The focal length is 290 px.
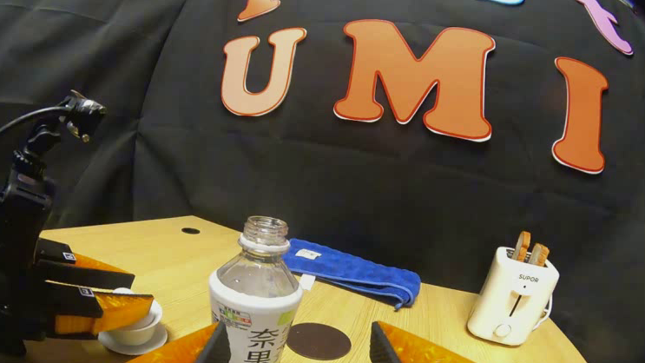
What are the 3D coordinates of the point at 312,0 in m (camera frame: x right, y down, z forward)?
(-0.014, -0.570, 0.618)

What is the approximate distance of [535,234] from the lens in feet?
1.456

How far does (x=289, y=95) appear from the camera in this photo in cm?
65.5

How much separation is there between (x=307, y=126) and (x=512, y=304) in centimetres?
57.7

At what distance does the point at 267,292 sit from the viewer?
0.136 meters

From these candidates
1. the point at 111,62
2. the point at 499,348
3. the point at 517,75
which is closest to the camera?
the point at 499,348

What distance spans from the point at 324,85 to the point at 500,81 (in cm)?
39.7

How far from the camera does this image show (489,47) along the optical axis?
456 mm

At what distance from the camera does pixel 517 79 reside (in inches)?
17.23

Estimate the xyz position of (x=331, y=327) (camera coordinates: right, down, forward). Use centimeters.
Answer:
(1.6, 23.5, 34.7)

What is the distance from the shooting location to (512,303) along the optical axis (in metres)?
0.299

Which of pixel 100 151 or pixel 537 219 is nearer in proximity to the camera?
pixel 537 219

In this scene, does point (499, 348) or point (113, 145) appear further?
point (113, 145)

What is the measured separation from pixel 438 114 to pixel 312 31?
0.388 metres

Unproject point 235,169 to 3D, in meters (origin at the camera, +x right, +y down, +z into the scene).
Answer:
(-0.231, -0.038, 0.722)

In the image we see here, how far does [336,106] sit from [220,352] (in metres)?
0.583

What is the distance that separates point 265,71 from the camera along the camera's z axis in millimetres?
683

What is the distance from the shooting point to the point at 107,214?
2.453 ft

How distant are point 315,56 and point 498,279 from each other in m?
0.643

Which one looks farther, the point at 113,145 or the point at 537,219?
the point at 113,145

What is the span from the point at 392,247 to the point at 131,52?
1.034 meters

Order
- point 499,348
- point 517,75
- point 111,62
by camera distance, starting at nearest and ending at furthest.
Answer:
point 499,348, point 517,75, point 111,62

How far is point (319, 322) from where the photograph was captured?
0.359 m
